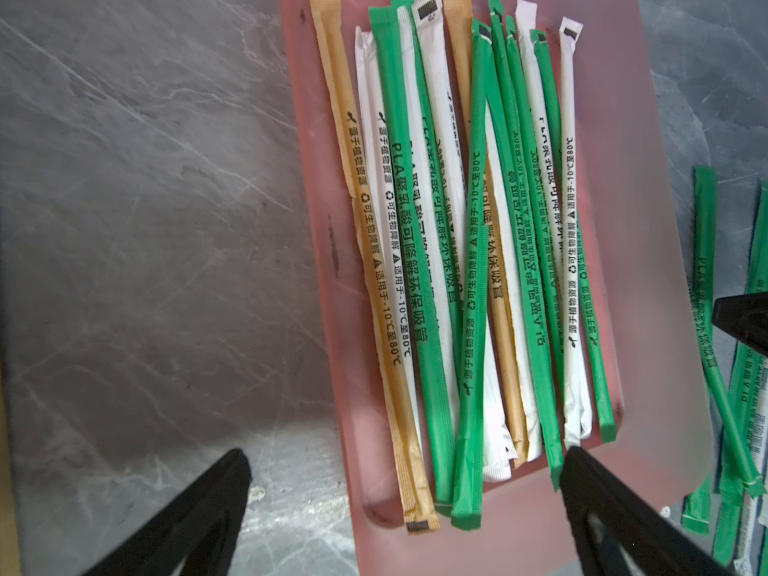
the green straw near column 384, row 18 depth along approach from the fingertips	135 millimetres
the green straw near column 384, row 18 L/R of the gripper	left
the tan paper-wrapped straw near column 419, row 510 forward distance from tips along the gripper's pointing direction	22 millimetres
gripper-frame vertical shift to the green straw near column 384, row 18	up by 125 millimetres
